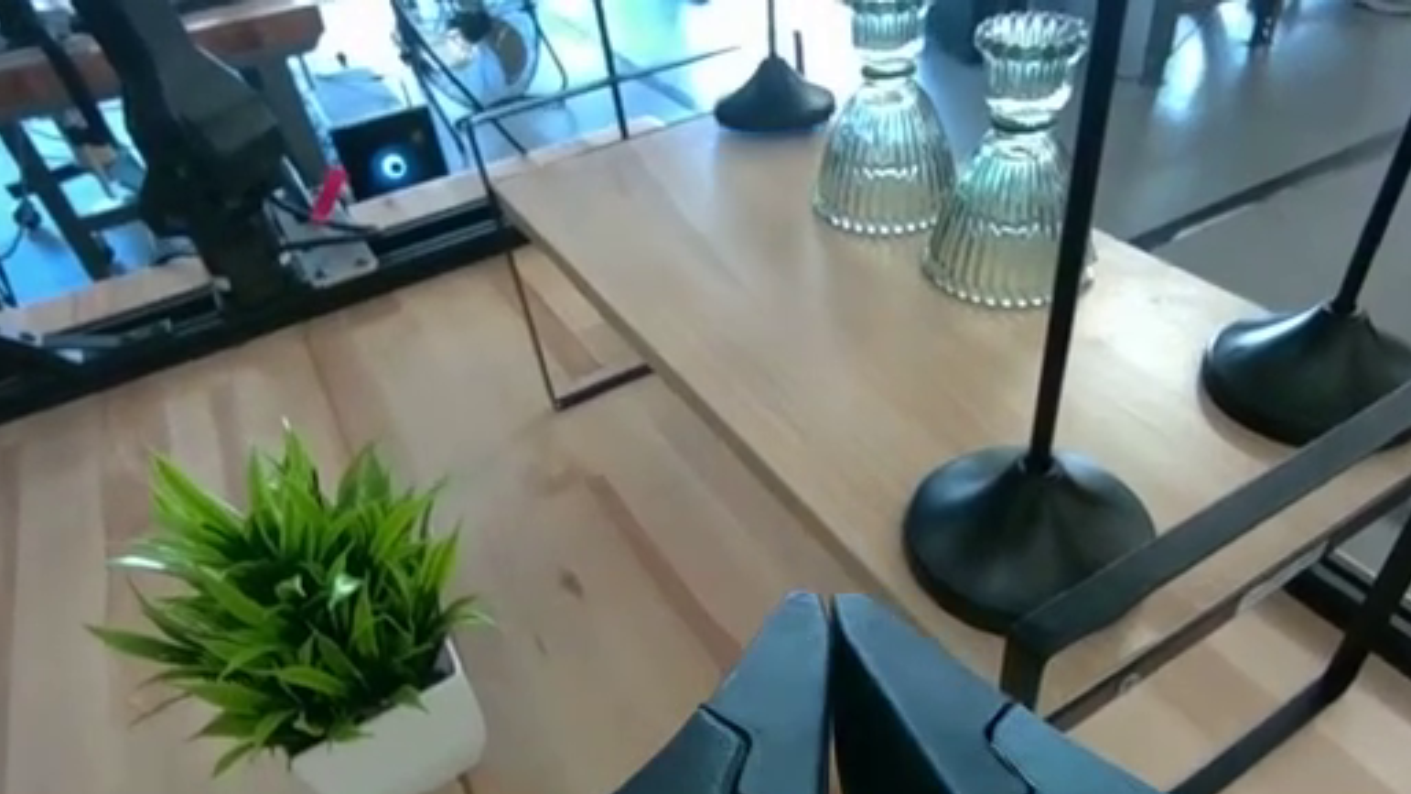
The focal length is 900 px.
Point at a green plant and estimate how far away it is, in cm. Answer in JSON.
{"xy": [308, 619], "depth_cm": 28.5}
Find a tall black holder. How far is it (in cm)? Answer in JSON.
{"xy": [1302, 366], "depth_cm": 27.1}
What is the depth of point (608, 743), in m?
0.382
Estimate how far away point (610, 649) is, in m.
0.418
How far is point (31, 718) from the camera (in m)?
0.416
